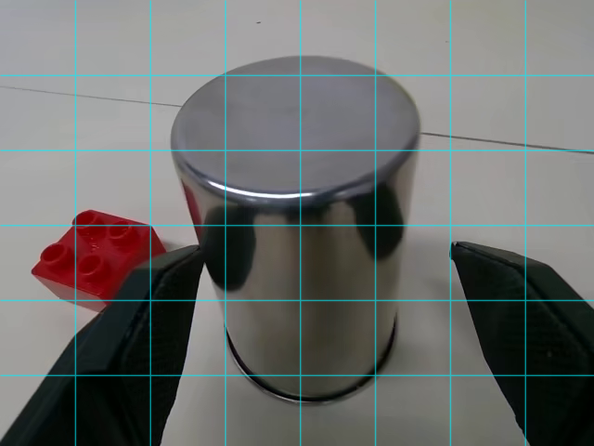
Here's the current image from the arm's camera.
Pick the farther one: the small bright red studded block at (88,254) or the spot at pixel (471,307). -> The small bright red studded block at (88,254), it's more distant.
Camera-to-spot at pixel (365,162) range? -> 7.2 cm, roughly.
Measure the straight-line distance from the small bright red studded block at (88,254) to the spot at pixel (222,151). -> 7.9 cm or so.
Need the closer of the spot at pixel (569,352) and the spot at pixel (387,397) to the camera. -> Closer: the spot at pixel (569,352)
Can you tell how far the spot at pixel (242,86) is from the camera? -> About 9.2 cm from the camera.
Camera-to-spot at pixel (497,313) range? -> It's roughly 7.9 cm from the lens.
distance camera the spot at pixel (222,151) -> 7.6 cm.
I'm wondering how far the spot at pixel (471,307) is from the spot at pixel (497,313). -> Approximately 1.2 cm.
